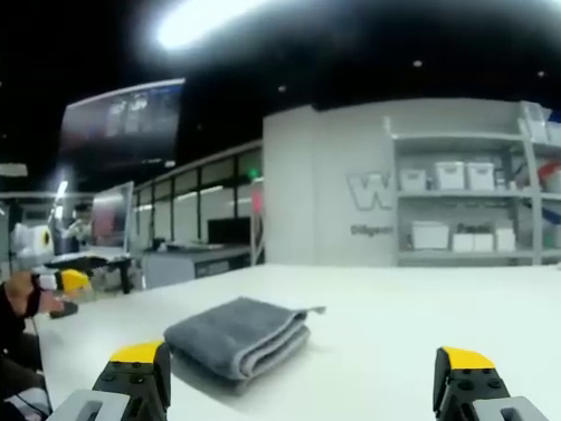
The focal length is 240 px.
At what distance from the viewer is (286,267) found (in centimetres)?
119.5

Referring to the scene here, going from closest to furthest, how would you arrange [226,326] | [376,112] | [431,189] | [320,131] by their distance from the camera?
[226,326]
[431,189]
[376,112]
[320,131]

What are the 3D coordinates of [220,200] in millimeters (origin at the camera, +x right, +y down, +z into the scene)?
(-1127, -205, 4399)

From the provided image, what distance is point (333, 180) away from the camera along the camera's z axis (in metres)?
2.962

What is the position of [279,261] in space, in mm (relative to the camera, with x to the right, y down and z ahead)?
(-9, 675, 3073)

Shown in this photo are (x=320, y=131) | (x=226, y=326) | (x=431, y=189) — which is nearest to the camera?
(x=226, y=326)

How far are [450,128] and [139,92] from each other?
3.049 m

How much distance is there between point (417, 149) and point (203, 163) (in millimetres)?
3896

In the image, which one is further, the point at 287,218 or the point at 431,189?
the point at 287,218

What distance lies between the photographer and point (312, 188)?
9.671ft

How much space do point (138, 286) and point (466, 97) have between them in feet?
16.621

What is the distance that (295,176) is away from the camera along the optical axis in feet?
10.058

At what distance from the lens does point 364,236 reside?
2.722 metres

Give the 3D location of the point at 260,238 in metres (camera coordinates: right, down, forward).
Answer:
(-0.256, 0.363, 3.086)

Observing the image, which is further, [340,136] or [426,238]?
[340,136]

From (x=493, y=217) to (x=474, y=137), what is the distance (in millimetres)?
1001

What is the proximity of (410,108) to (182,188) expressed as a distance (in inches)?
178.51

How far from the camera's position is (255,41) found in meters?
1.991

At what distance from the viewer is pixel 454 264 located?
203.6 cm

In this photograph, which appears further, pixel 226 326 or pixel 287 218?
pixel 287 218

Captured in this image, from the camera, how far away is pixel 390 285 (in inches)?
27.12

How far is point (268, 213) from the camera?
3.192 m

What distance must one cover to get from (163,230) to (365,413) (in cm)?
570.9
